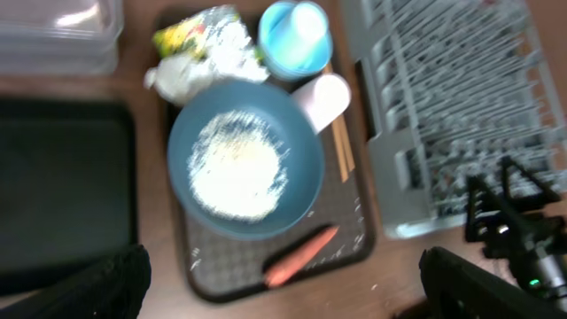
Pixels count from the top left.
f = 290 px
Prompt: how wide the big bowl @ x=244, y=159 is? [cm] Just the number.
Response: 20.2

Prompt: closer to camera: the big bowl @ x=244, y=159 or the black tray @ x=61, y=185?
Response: black tray

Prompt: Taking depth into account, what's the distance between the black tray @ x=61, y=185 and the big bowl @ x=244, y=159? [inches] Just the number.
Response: 8.2

